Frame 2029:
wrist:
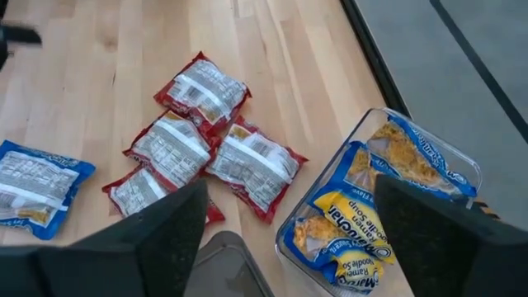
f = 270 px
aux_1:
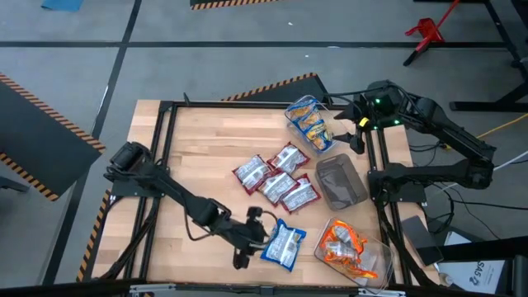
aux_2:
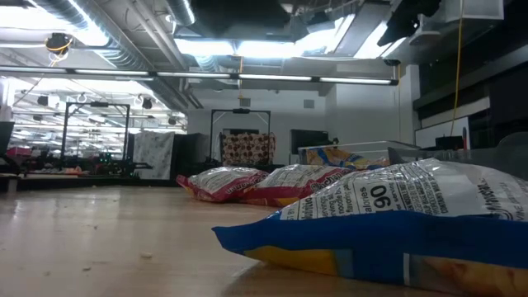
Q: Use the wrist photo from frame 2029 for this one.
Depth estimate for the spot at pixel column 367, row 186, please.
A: 32.9 cm.
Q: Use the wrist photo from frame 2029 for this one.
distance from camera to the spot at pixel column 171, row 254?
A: 7.6 cm.
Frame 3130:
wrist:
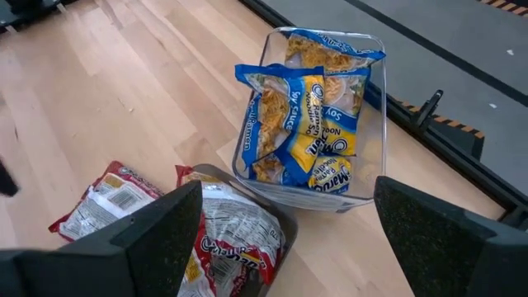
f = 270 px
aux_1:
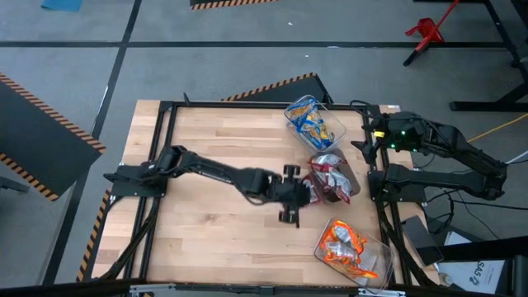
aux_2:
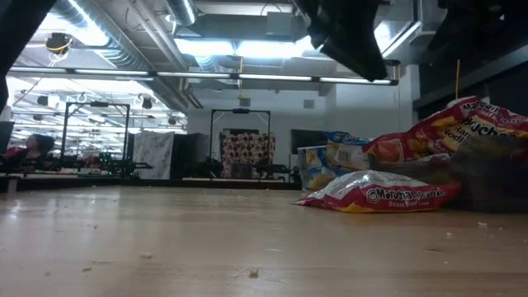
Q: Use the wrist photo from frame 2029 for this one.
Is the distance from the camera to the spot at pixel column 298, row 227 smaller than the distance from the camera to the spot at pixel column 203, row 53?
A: Yes.
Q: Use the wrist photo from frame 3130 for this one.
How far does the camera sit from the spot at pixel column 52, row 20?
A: 57.9 cm.
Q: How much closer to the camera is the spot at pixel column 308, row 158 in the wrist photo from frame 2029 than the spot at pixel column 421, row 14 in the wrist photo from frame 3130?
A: 134.9 cm.
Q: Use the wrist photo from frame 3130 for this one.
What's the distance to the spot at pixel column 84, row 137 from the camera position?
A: 42.9 cm.
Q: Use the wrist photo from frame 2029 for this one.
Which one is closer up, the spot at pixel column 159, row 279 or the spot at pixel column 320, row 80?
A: The spot at pixel column 159, row 279.
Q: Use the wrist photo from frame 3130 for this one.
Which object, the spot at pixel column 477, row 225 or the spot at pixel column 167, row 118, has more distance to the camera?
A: The spot at pixel column 167, row 118.
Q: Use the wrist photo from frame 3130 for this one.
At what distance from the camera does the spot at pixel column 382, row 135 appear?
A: 28.3 cm.
